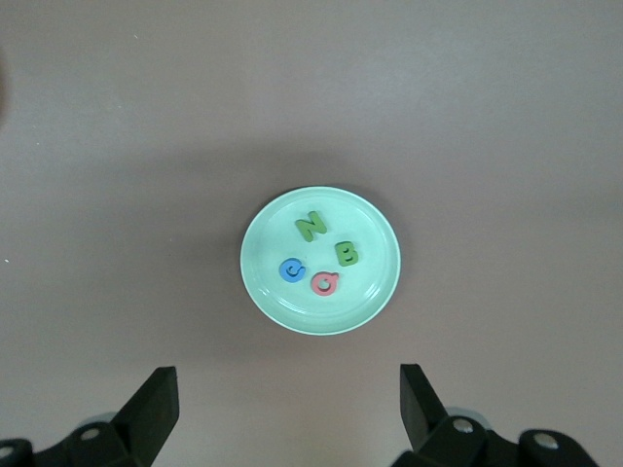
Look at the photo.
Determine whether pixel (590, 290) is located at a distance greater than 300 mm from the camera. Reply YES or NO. YES
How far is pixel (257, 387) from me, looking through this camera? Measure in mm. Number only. 558
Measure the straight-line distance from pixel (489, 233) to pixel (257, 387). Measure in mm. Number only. 391
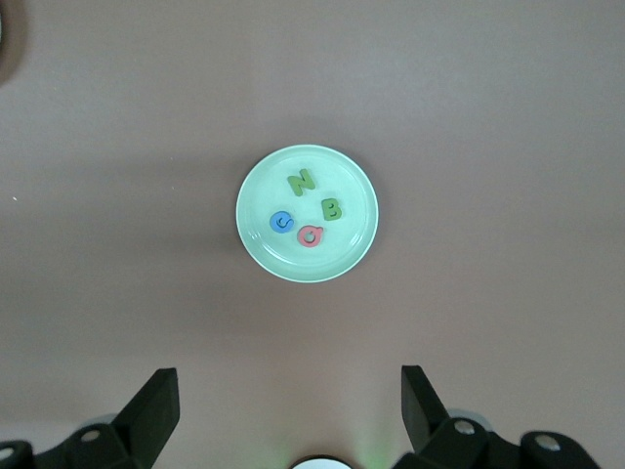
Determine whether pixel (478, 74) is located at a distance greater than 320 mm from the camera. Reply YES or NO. YES
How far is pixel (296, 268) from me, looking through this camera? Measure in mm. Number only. 566
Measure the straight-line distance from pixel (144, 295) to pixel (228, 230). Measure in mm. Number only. 179
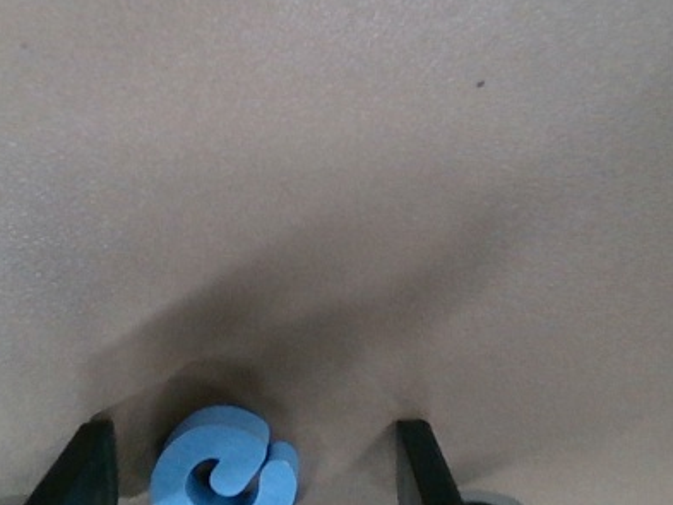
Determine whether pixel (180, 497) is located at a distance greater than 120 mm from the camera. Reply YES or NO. YES
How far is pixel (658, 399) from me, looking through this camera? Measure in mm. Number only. 154
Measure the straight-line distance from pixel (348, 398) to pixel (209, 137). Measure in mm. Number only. 65
